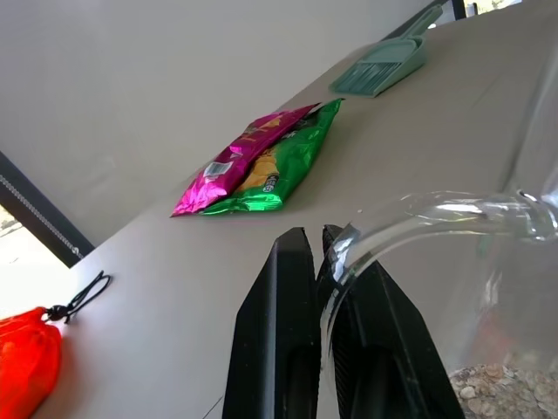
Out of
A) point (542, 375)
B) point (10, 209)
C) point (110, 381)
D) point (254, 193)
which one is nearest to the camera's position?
point (542, 375)

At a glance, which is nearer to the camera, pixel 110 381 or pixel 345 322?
pixel 345 322

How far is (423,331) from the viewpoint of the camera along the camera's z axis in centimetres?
6.3

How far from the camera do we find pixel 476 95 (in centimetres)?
34.8

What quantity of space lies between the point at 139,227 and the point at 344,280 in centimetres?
49.4

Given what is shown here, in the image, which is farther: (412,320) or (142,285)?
(142,285)

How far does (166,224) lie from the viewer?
466mm

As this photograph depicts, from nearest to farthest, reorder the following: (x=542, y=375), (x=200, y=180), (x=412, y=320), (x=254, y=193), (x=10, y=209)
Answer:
(x=412, y=320) < (x=542, y=375) < (x=254, y=193) < (x=200, y=180) < (x=10, y=209)

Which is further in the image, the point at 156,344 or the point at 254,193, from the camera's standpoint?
the point at 254,193

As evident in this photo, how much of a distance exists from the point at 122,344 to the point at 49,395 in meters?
0.07

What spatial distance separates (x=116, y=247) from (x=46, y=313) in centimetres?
13.8

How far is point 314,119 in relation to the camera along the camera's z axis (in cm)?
43.4

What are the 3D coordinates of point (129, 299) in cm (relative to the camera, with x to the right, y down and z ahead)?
(-15.3, 9.1, 34.9)

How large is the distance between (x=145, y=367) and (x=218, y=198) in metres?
0.19

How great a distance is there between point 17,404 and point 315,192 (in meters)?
0.30

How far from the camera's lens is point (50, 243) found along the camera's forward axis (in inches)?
25.07

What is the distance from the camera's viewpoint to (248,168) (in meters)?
0.40

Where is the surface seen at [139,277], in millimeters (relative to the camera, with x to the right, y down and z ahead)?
(-155, 74, 380)

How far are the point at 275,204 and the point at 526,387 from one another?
0.795ft

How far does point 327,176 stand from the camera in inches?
14.13

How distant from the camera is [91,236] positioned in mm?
653

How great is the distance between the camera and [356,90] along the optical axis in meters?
0.51

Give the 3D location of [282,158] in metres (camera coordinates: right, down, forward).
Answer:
(0.004, -0.056, 0.368)
